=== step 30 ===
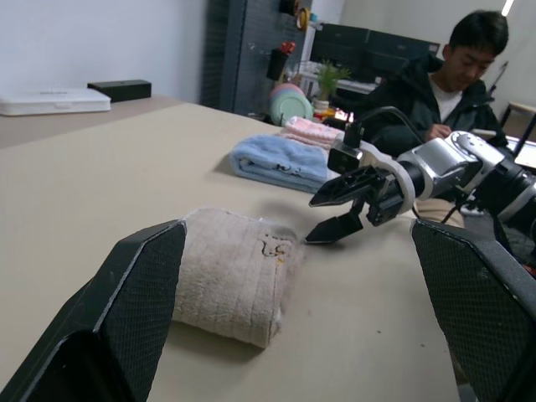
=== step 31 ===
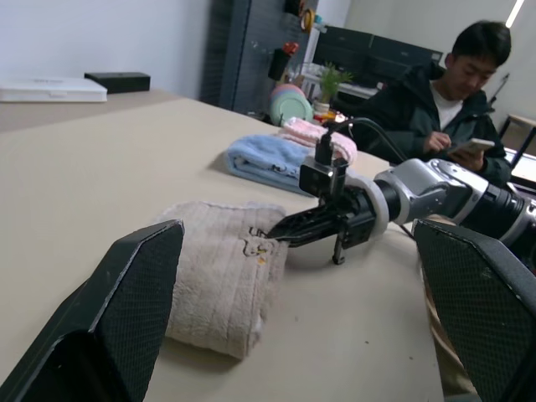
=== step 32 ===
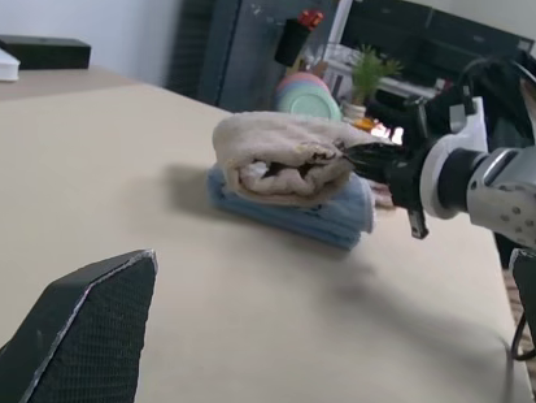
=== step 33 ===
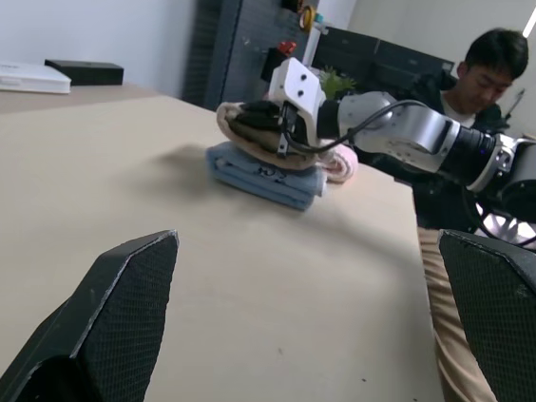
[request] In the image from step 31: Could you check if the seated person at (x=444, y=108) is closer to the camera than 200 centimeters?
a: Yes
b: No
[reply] a
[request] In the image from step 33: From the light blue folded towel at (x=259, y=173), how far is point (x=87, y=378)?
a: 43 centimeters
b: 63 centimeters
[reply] a
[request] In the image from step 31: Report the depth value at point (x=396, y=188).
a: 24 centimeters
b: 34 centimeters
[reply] b
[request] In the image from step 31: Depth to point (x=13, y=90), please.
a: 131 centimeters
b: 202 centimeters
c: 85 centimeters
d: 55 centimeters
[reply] d
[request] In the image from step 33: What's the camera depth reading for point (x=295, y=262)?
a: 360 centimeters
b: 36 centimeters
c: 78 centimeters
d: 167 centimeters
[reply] b
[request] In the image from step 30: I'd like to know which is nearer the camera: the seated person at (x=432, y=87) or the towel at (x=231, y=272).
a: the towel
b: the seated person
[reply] a
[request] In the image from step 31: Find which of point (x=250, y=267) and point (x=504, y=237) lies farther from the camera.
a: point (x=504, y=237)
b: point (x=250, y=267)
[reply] a
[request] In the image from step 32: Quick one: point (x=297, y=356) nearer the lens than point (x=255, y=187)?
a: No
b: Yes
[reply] b
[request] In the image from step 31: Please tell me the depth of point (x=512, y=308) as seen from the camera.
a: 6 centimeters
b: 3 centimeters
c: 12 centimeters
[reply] a
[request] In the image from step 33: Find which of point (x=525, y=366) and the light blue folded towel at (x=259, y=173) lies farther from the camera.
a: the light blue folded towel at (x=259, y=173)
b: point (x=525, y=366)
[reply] a
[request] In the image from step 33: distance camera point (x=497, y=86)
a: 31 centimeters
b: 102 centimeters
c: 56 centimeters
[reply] b
